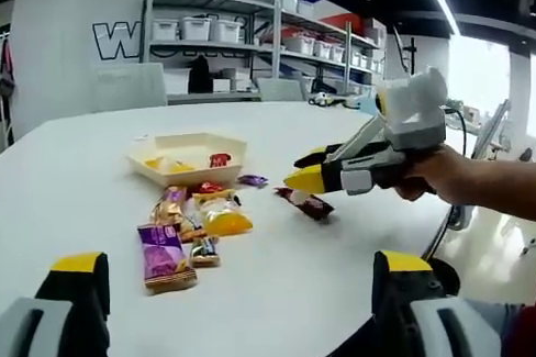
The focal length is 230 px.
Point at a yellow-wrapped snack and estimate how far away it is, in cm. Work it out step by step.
Location: (219, 209)
Edges: (201, 219), (239, 206)
Span in pixels = √((239 − 201)² + (219 − 206)²) = 40 px
True span ≈ 4.5 cm
Depth = focal length × true span / span in pixels = 230 × 4.5 / 40 = 25.9 cm
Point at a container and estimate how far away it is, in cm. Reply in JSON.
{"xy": [194, 28], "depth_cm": 206.2}
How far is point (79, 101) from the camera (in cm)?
211.1
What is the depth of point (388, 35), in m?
4.172
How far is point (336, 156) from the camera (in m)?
0.240
